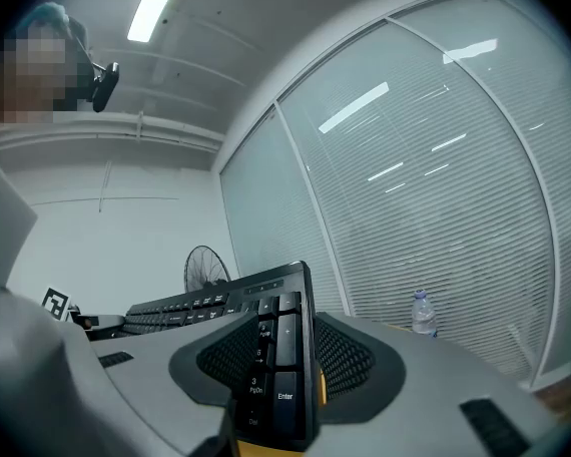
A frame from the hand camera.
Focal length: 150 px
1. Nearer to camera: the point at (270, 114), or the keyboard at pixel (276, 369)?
the keyboard at pixel (276, 369)
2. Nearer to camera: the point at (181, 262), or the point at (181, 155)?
the point at (181, 262)
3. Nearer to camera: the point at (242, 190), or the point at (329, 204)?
the point at (329, 204)
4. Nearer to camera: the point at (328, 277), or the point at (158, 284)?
the point at (328, 277)
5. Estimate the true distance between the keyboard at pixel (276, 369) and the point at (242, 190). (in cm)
roughly 153.8 centimetres
